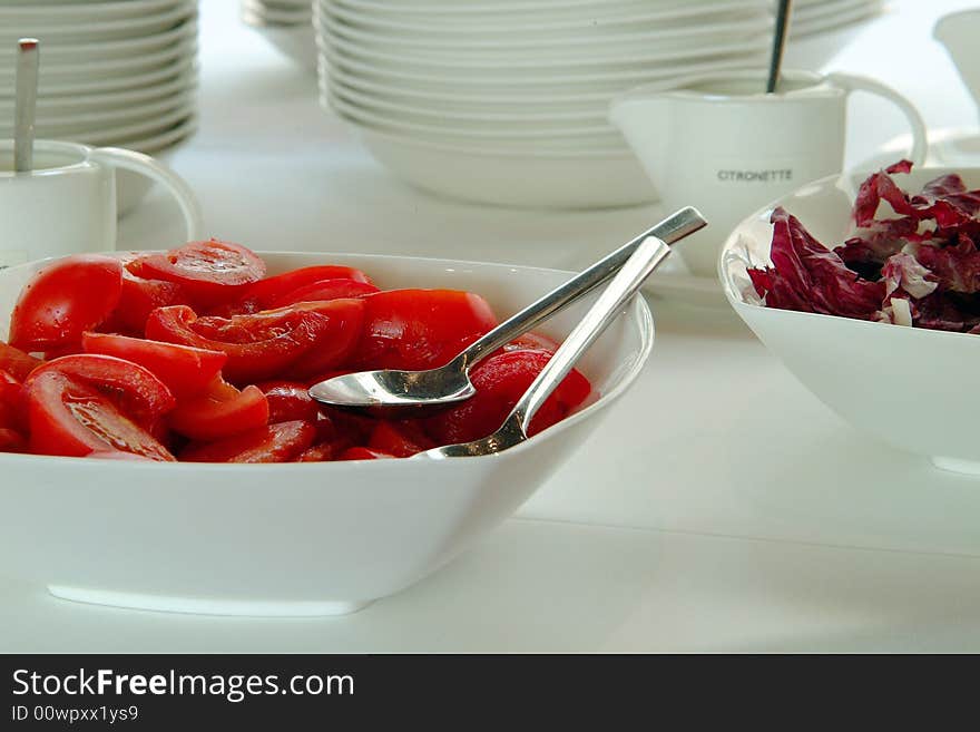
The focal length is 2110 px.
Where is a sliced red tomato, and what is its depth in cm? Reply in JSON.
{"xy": [268, 337], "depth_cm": 72.9}
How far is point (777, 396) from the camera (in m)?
0.862
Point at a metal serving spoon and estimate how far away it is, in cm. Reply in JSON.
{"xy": [503, 333], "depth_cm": 73.8}
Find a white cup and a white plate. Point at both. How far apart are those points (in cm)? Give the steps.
White cup: at (743, 143), depth ≈ 96.0 cm
White plate: at (550, 57), depth ≈ 103.5 cm
Gap in the image plane ≈ 9.9 cm
Depth gap = 103.5 - 96.0 = 7.5 cm
Total distance = √(gap in the image plane² + depth gap²) = √(9.9² + 7.5²) = 12.4 cm
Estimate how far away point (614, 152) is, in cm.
106.1
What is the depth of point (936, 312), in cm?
77.6
